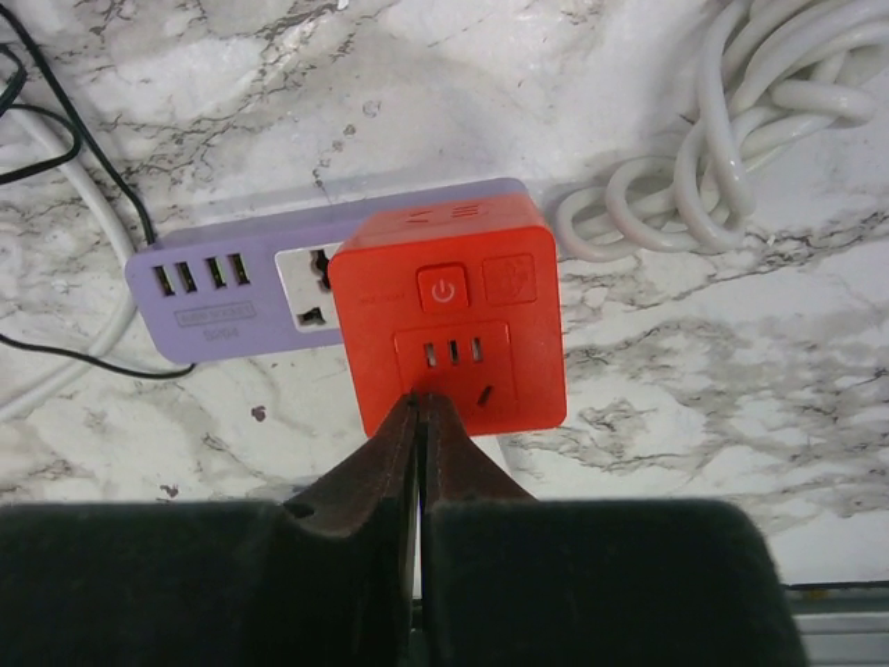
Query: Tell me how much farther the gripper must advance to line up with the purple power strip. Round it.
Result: 7 centimetres
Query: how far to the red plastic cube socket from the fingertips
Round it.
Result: 3 centimetres
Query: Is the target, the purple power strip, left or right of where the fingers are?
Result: left
